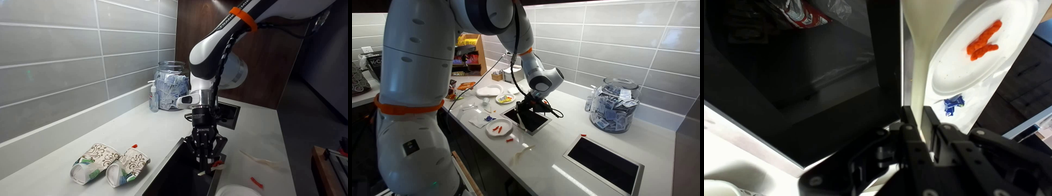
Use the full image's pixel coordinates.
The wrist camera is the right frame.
Prompt: Judging by depth only, is pixel column 786, row 130 nearer to the viewer than the spoon seen at column 920, row 71? Yes or no?
Response: no

Prompt: Judging by depth only, is the white plate seen at column 949, row 78 nearer to the viewer than pixel column 1005, row 93? Yes or no?
Response: yes

Prompt: Judging by depth only, is pixel column 830, row 28 nearer to the viewer than pixel column 879, row 114? Yes or no?
Response: no

Prompt: Judging by depth only, is pixel column 856, row 57 nearer to the viewer than pixel column 865, row 112? Yes or no?
Response: no

Prompt: Give me the depth of pixel column 810, row 126. Measure in millimeters.
Response: 298 mm

Prompt: Q: distance between the spoon seen at column 920, row 71 and the white plate seen at column 949, row 78 (millimeters)?
Response: 129 mm

